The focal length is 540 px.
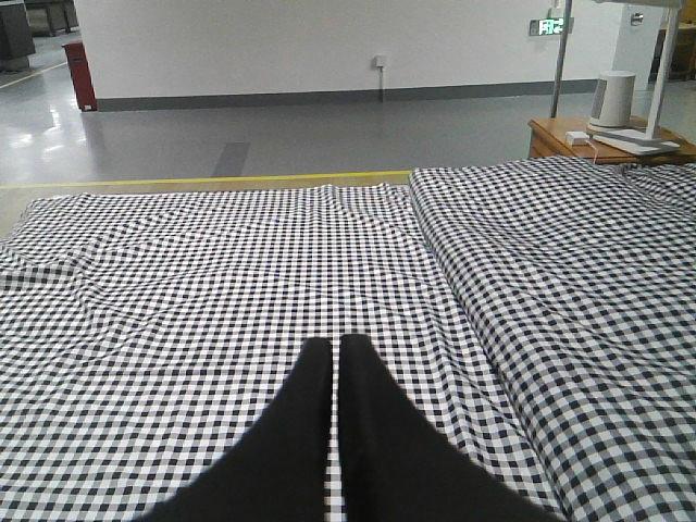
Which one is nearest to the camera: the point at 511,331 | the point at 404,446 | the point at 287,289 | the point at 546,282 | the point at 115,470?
the point at 404,446

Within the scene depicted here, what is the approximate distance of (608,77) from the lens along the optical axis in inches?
70.61

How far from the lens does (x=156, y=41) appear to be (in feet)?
14.486

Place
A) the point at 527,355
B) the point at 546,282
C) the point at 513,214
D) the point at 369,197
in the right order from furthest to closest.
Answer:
the point at 369,197
the point at 513,214
the point at 546,282
the point at 527,355

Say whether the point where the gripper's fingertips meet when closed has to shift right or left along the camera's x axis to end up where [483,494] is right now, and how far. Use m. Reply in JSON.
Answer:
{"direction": "right", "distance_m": 0.017}

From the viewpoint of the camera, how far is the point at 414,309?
3.087 feet

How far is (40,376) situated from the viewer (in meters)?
0.811

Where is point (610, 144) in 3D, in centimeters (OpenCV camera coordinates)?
(86.2, -29.7, 170.2)

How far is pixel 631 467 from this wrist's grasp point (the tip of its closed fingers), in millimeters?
548

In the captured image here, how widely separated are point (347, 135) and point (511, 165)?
250.8 cm

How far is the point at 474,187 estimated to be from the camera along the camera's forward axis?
126.4 cm

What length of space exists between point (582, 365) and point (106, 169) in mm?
3211

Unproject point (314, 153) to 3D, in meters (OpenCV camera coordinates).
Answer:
(-0.133, -0.544, 3.447)

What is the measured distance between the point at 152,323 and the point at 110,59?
4.182 metres

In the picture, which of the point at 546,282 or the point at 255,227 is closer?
the point at 546,282

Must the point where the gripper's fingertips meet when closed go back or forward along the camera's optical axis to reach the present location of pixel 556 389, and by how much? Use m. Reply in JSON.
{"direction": "forward", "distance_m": 0.533}

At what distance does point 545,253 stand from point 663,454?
0.471 meters

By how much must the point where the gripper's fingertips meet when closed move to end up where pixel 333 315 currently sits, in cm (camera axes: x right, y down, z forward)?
(-0.4, 10.4, 81.3)

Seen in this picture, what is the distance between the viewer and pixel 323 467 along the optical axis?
8.5cm

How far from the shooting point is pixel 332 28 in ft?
14.561

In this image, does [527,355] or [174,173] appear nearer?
[527,355]

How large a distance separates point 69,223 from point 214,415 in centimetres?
81.0

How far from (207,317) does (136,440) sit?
0.277m

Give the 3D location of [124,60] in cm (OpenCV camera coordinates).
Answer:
(-174.0, -147.3, 447.0)

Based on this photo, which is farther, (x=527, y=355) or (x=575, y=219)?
(x=575, y=219)

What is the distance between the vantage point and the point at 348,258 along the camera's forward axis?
111.5 cm

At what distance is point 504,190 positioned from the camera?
122.9cm
